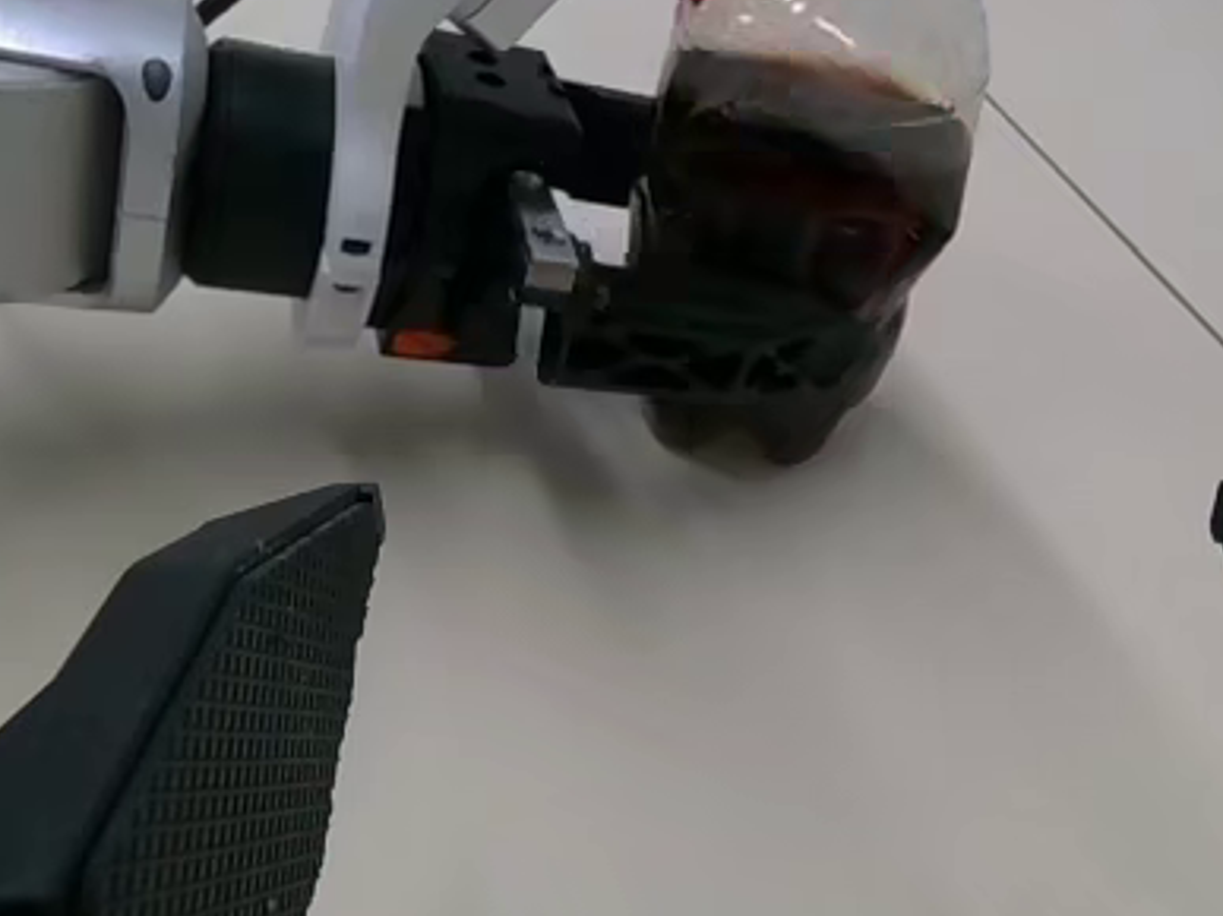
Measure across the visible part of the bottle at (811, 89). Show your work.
True size: about 6.9 cm
Edge pixels: (670, 58), (972, 125)
Apparent size = sqrt((972 - 670)^2 + (125 - 58)^2) = 309 px
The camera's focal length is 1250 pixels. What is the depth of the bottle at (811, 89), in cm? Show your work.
Distance from the camera = focal length * true size / apparent size = 1250 * 6.9 / 309 = 27.9 cm
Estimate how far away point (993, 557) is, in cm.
30.6
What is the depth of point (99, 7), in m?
0.226
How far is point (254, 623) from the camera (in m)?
0.076
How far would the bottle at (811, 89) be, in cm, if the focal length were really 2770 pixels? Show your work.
Distance from the camera = focal length * true size / apparent size = 2770 * 6.9 / 309 = 61.9 cm
